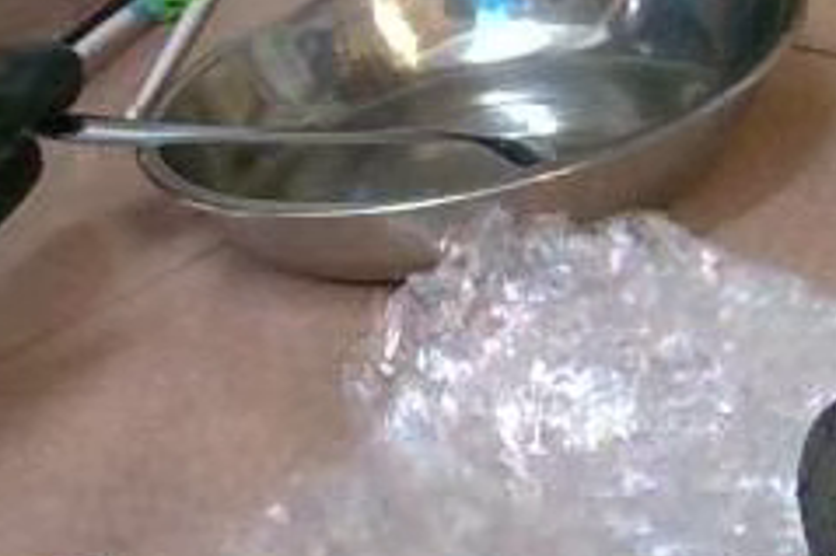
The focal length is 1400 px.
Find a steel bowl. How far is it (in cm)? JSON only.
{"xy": [613, 54], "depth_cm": 36.3}
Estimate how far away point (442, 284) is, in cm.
18.1
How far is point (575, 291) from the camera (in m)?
0.168
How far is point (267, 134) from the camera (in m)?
0.356
